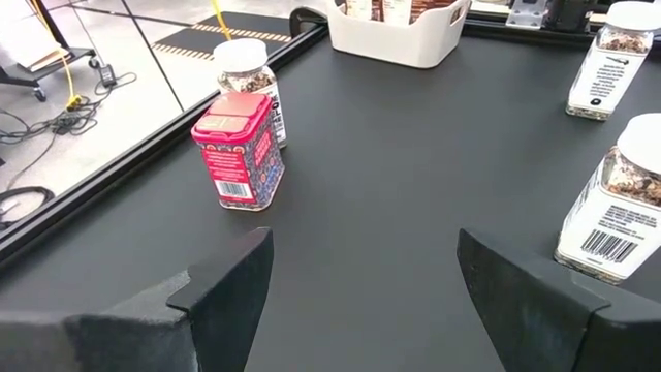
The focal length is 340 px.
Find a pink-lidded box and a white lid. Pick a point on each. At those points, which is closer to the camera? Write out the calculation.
Pink-lidded box: pixel (232, 132), depth ≈ 24.3 cm
White lid: pixel (240, 55), depth ≈ 28.9 cm
Depths: 24.3 < 28.9
Closer to the camera: pink-lidded box
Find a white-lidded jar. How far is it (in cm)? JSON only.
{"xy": [246, 76], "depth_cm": 29.0}
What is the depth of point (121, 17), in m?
3.63
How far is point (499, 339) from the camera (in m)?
0.08
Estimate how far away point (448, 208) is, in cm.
28.6
